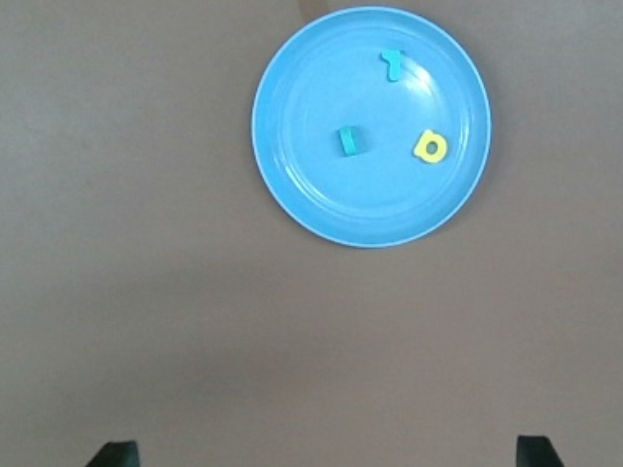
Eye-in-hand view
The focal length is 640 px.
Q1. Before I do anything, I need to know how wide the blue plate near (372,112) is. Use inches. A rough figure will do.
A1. 8 in.

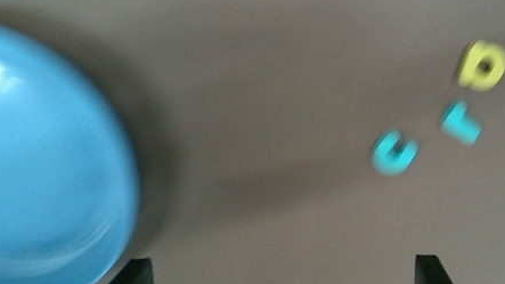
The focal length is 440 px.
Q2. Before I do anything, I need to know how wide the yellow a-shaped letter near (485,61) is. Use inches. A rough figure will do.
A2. 1 in.

